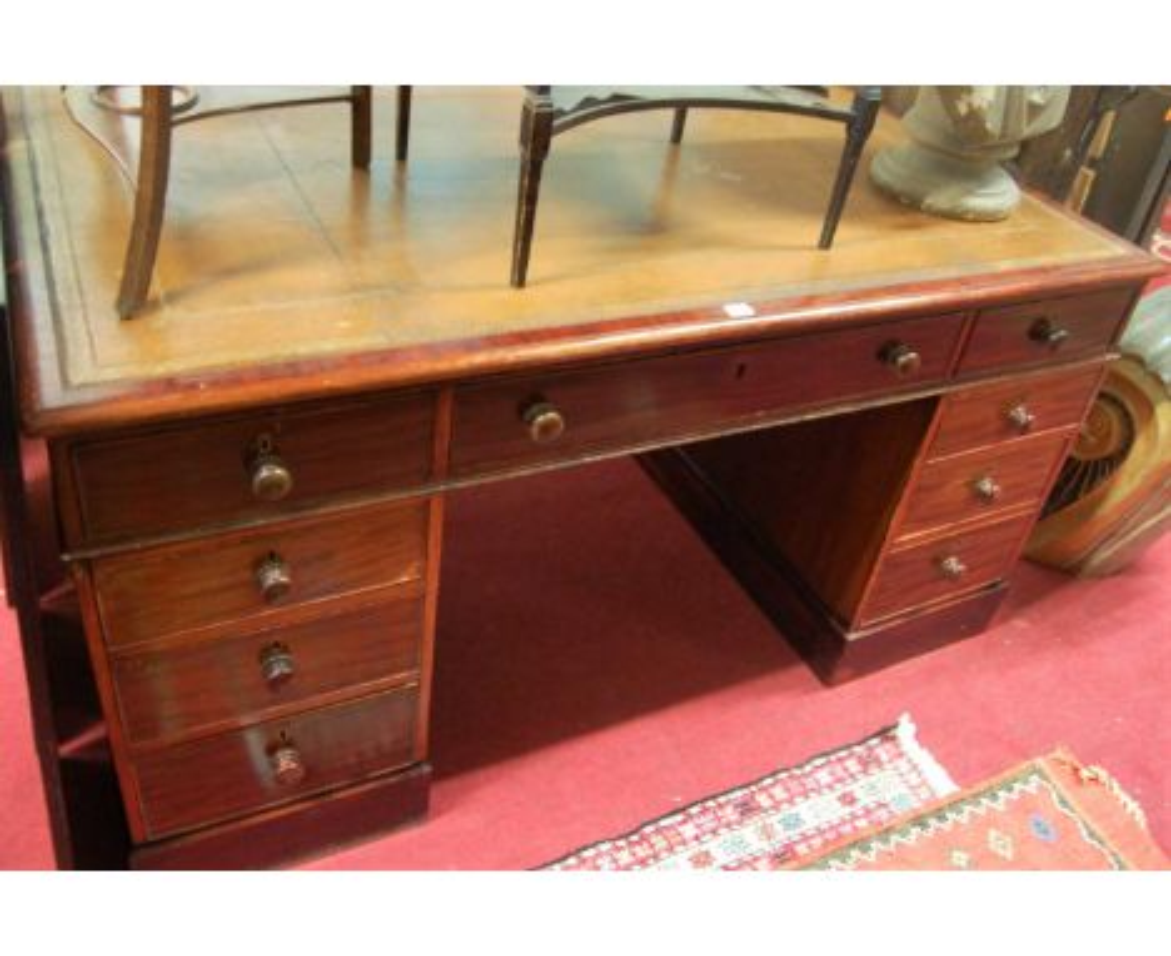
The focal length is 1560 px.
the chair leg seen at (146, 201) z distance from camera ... 6.2 ft
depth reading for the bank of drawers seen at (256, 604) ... 6.9 ft
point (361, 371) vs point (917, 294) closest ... Point (361, 371)
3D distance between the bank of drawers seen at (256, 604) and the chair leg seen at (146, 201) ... 1.8 ft
